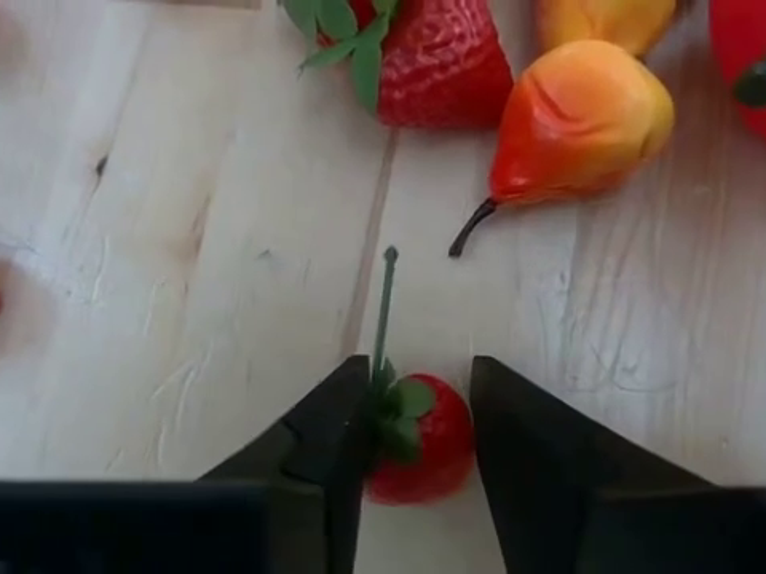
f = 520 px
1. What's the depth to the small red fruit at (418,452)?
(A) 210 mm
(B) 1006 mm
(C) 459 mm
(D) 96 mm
D
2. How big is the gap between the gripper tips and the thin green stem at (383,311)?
18 mm
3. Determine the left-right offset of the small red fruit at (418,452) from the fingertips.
left 2 mm
